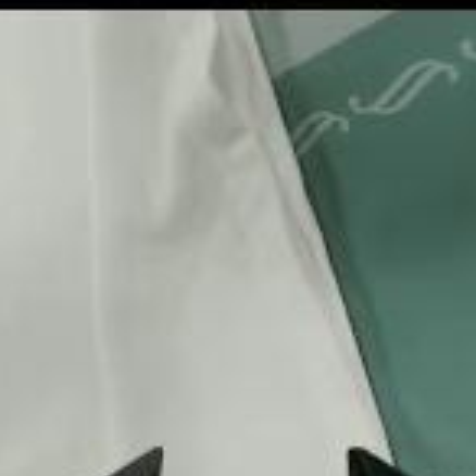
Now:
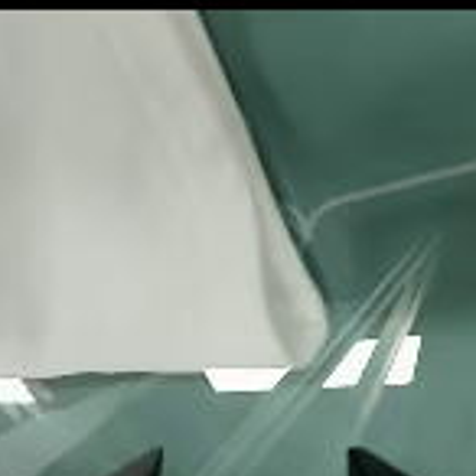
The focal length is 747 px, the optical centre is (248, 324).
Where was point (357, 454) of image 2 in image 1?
on the gripper
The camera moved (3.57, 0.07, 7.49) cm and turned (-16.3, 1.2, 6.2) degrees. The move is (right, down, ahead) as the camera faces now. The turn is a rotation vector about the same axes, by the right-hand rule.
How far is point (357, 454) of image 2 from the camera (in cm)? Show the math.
Match in image 1: it moves with the camera, so can't triangulate
Estimated depth ≈ 18.9 cm
